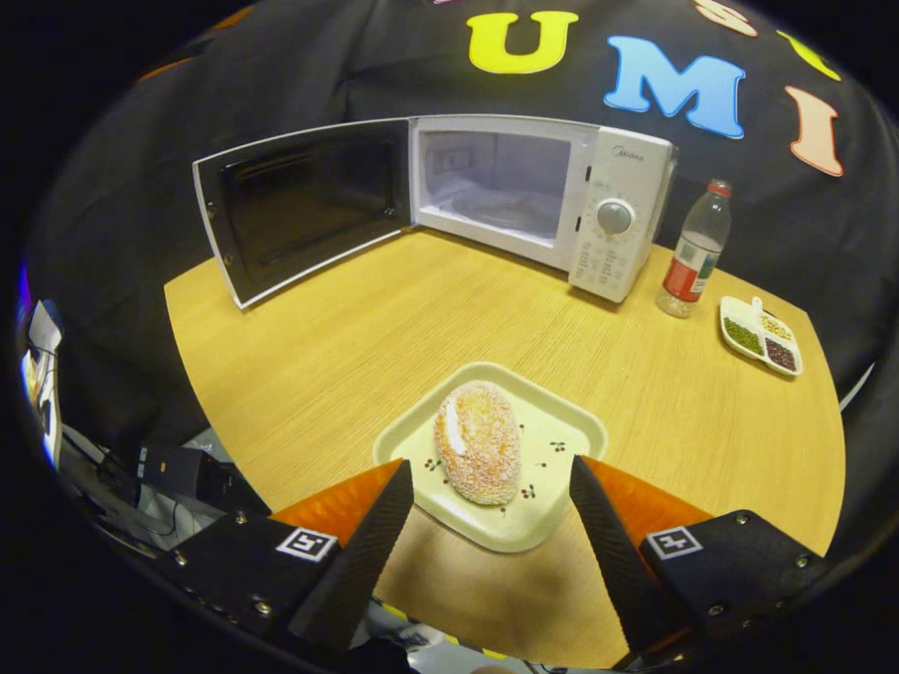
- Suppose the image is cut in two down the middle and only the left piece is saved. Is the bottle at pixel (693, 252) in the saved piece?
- No
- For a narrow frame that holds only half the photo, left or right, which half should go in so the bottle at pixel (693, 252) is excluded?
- Left
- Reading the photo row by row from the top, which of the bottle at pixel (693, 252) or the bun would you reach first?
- The bottle
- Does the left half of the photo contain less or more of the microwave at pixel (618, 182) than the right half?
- Less
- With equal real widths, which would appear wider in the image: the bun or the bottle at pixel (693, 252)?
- The bun
